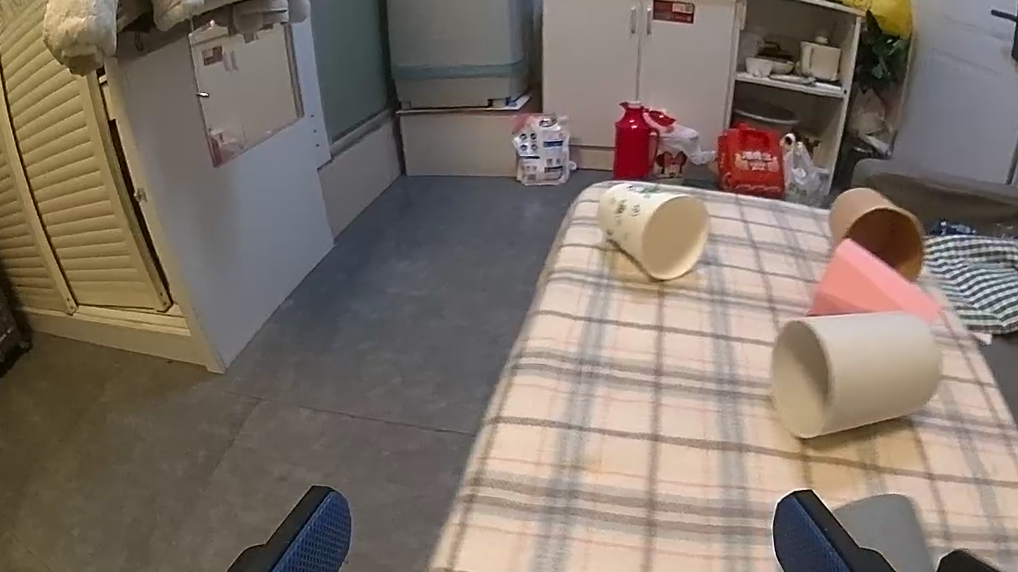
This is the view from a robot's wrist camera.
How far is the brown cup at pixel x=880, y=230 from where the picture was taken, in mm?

418 mm.

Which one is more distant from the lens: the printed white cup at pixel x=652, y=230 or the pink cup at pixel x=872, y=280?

The printed white cup.

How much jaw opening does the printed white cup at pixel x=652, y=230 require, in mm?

94 mm.

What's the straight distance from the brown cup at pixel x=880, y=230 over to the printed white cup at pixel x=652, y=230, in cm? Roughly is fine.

24 cm.

